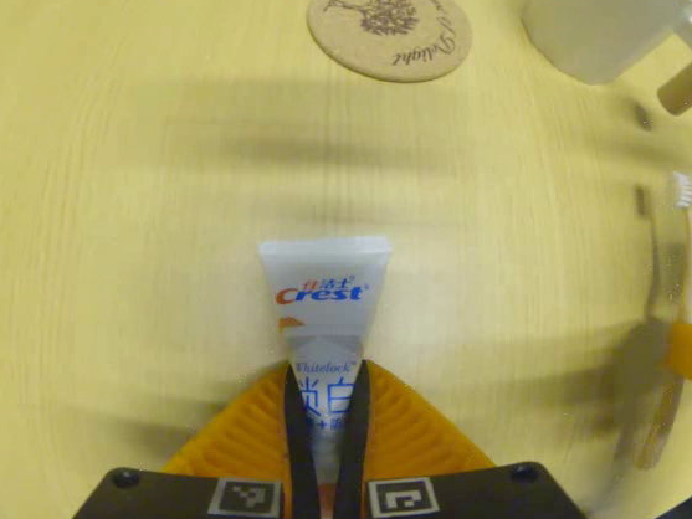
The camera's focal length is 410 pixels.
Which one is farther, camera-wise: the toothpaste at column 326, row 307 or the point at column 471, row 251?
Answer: The point at column 471, row 251
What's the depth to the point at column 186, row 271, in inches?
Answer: 6.3in
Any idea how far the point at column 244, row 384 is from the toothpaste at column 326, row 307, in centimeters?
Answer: 6.1cm
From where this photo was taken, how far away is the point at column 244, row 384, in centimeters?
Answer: 15.8cm
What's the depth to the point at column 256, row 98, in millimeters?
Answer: 170mm
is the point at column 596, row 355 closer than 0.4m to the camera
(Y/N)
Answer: Y
